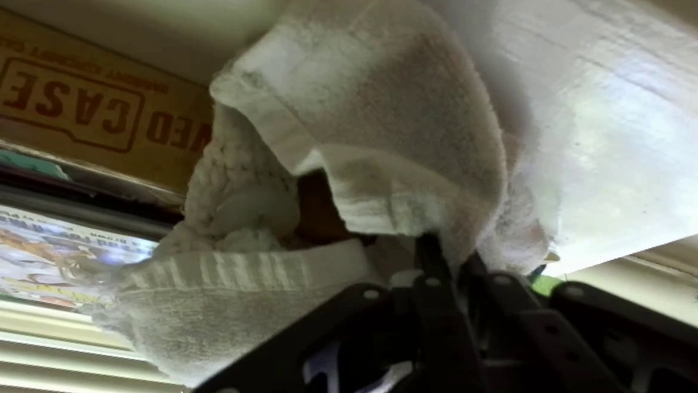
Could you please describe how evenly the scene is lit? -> Unevenly, with bright glare and dark shadows.
Say the depth of the towel seen at column 399, row 99. In m, please. No need to be exact. Number only. -> 0.15
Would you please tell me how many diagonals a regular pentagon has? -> A regular pentagon has five diagonals.
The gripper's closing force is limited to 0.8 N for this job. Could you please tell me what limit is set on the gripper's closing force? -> The gripper's closing force is limited to 0.8 N.
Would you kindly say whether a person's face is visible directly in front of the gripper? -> No, it isn't.
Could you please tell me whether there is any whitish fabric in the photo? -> Yes, there is.
